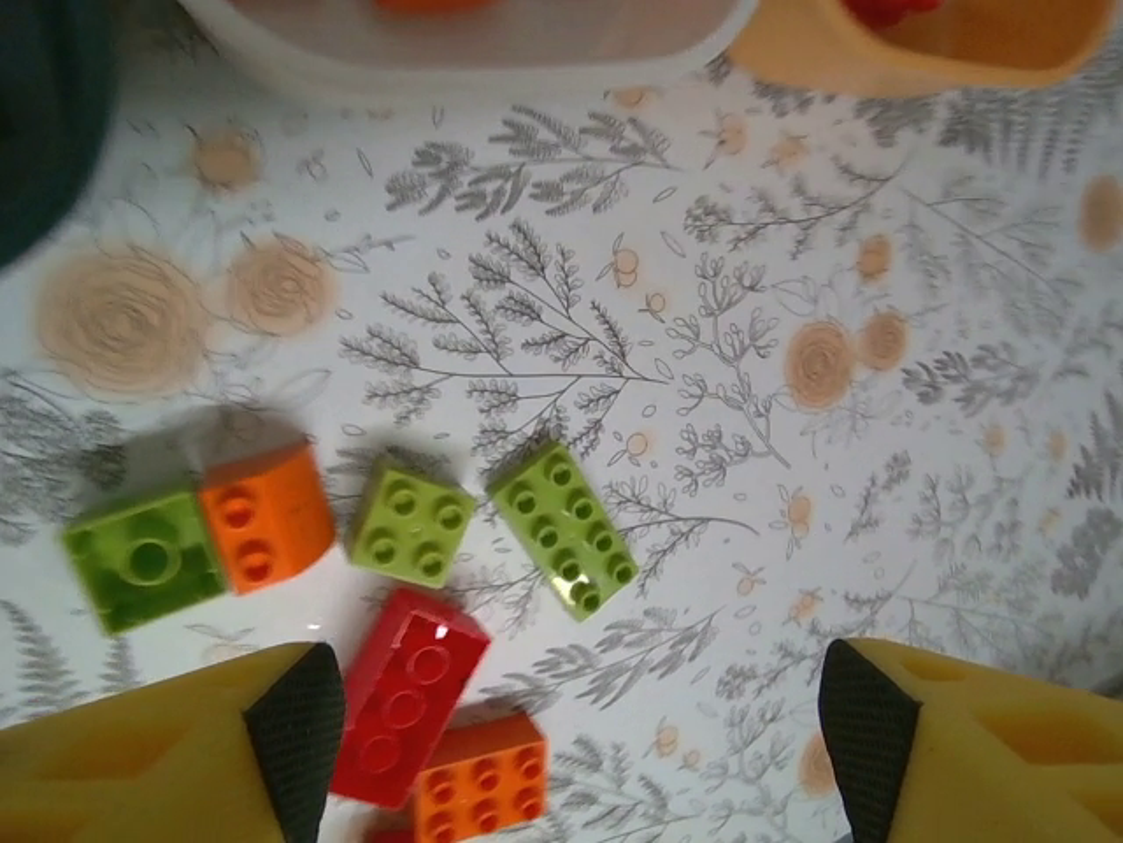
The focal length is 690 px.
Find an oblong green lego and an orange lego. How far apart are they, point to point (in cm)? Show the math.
Oblong green lego: at (143, 557), depth ~ 18.2 cm
Orange lego: at (271, 522), depth ~ 18.6 cm
Difference across the image ~ 3.4 cm
Depth difference = 18.6 - 18.2 = 0.4 cm
Distance = sqrt(difference across the image**2 + depth difference**2) = sqrt(3.4**2 + 0.4**2) = 3.4 cm
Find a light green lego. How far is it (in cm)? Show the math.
Position in the image: (548, 504)
Opposite edges: (531, 556), (602, 507)
Span in pixels = sqrt((602 - 531)**2 + (556 - 507)**2) = 86 px
Real span ~ 3.1 cm
Depth = focal length * real span / span in pixels = 690 * 3.1 / 86 = 24.9 cm
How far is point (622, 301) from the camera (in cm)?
25.5
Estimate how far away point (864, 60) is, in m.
0.214
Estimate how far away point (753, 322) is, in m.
0.282
